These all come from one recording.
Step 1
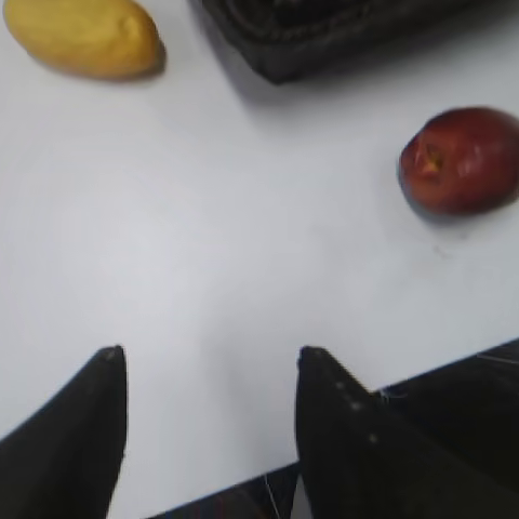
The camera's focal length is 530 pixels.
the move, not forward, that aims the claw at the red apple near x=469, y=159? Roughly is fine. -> 165 millimeters to the right, then 0 millimeters up.
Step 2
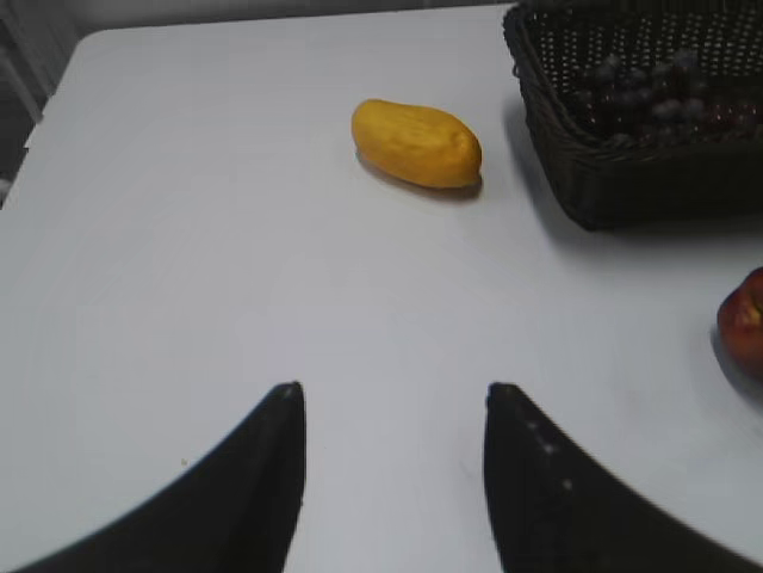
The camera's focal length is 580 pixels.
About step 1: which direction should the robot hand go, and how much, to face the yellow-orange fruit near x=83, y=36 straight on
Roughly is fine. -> 89 millimeters to the left, then 73 millimeters up.
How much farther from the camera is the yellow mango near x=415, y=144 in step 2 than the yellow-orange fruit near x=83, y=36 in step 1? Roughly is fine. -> 73 millimeters.
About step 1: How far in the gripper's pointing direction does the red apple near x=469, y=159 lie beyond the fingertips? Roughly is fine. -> ~232 millimeters.
